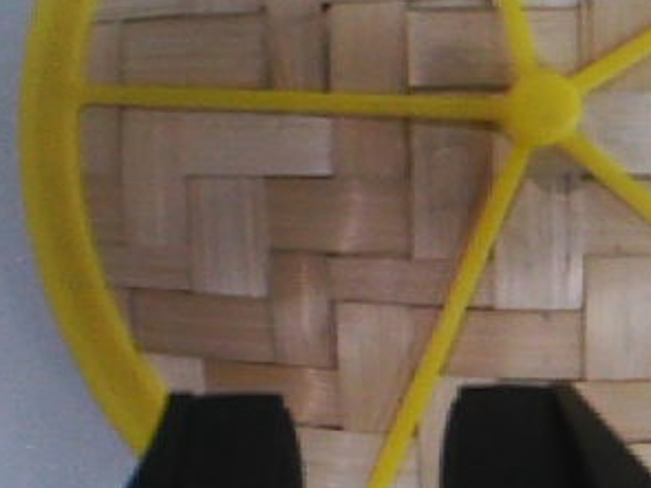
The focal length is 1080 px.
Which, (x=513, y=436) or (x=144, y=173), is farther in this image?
(x=144, y=173)

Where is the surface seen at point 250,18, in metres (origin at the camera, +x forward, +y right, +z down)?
(0.223, -0.016, -0.047)

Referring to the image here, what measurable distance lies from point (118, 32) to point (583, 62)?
99mm

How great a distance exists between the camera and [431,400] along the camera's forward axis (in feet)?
0.729

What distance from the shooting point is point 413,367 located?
221 millimetres

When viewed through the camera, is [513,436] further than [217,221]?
No

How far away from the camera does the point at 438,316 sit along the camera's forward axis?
0.218 m

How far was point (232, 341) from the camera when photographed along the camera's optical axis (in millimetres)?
230

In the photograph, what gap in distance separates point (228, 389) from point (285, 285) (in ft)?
0.086

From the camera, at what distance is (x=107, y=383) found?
24.0cm

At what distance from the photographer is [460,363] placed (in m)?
0.220

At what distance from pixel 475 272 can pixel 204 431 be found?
0.394 feet

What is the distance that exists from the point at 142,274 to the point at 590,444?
15.0 cm

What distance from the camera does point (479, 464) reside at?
0.101 meters

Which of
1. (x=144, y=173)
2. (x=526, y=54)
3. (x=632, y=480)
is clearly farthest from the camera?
(x=144, y=173)

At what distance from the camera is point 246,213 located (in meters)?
0.225

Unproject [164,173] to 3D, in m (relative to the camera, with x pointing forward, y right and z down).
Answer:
(0.230, -0.034, -0.015)

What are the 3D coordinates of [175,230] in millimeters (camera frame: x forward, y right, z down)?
(231, -32, -3)

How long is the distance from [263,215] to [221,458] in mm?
127

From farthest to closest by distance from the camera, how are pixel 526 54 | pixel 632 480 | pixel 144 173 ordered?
pixel 144 173 > pixel 526 54 > pixel 632 480

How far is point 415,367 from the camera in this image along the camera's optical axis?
22.1 centimetres

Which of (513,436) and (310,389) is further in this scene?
(310,389)

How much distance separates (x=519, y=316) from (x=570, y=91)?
4.6 centimetres
